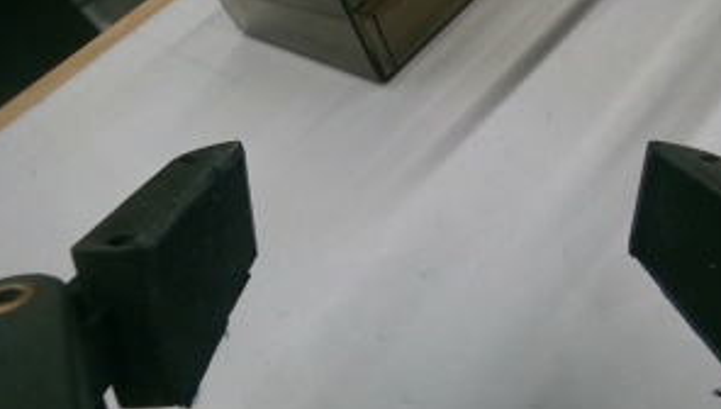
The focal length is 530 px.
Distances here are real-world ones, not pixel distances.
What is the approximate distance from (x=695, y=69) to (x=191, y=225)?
0.182 m

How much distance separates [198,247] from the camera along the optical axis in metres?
0.088

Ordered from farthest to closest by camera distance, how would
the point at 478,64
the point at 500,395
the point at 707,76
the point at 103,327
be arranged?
the point at 478,64 > the point at 707,76 > the point at 500,395 > the point at 103,327

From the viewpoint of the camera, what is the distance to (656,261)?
0.320 ft

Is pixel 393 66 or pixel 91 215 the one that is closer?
pixel 393 66

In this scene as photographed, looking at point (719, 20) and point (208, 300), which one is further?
point (719, 20)

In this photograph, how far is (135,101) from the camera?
1.077 feet

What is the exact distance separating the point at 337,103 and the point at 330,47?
2.8 centimetres

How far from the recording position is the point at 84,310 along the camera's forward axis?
0.252 feet

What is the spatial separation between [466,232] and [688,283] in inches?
3.54

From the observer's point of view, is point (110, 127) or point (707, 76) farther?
point (110, 127)

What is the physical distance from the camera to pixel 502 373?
141 millimetres

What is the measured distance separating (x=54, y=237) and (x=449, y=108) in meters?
0.199

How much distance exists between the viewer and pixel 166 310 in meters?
0.078

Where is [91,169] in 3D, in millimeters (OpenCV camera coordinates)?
(-142, -19, 298)

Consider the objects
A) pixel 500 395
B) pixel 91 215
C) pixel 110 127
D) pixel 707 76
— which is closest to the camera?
pixel 500 395

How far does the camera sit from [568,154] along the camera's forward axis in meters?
0.179

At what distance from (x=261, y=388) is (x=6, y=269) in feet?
0.558

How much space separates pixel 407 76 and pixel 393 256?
0.321ft

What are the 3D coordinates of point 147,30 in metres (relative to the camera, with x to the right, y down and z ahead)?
(-0.148, -0.122, 0.389)

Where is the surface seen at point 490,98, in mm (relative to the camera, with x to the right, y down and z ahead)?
(54, -43, 212)

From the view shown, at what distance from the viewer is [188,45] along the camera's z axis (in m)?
0.349

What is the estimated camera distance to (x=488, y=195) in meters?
0.181
